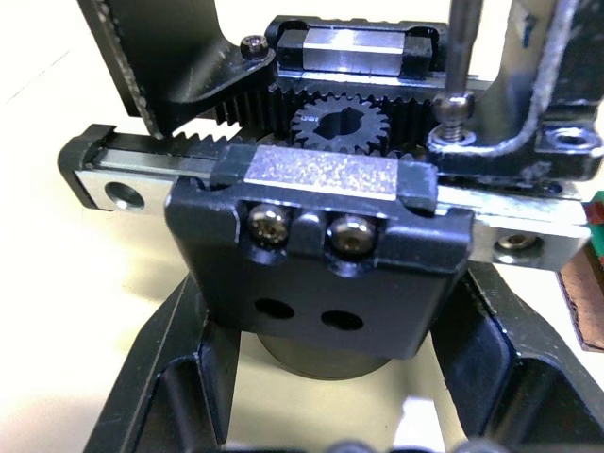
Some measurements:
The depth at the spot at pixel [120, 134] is sixty-two millimetres.
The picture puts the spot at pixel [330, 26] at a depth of seventy-two millimetres.
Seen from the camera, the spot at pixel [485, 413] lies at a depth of sixty-one millimetres.
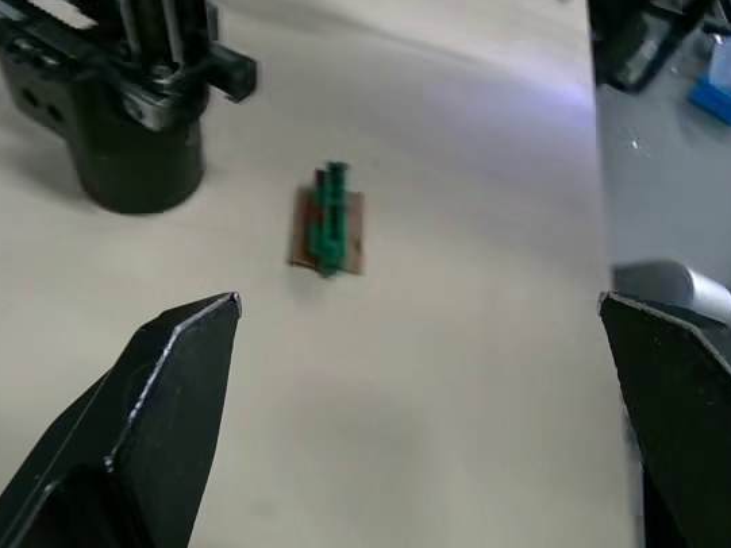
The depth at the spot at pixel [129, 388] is sixty-five millimetres.
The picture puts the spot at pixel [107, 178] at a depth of one hundred eighty millimetres.
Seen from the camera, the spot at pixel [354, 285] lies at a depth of one hundred ninety-four millimetres.
